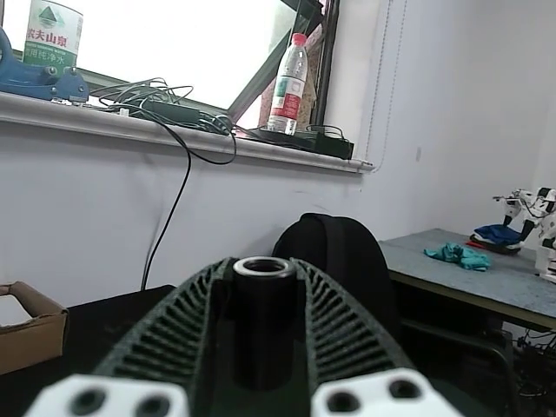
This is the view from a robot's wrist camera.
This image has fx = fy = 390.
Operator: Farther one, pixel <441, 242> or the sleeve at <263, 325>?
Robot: Pixel <441, 242>.
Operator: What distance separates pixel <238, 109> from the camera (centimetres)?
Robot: Around 122.4 centimetres.
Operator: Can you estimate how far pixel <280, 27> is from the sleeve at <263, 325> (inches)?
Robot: Around 43.9 inches.
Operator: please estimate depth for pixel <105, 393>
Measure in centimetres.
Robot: Around 7.6 centimetres.
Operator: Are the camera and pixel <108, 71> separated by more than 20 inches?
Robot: Yes.
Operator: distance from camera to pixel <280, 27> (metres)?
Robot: Around 1.104 metres.
